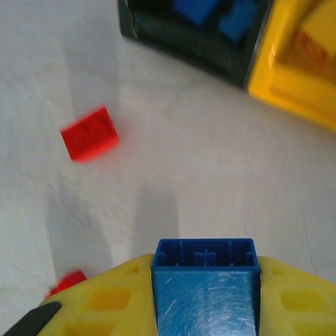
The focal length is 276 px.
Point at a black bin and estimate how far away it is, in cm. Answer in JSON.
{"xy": [190, 42], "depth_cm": 21.0}
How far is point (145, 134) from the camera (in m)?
0.255
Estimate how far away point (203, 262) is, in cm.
8.6
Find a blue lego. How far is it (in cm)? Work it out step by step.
Location: (204, 297)
Opposite edges: (153, 287), (259, 287)
Apparent size = 259 − 153 = 106 px
Physical size ≈ 2.7 cm
Distance = focal length × physical size / apparent size = 276 × 2.7 / 106 = 7.0 cm
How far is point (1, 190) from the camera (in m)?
0.281
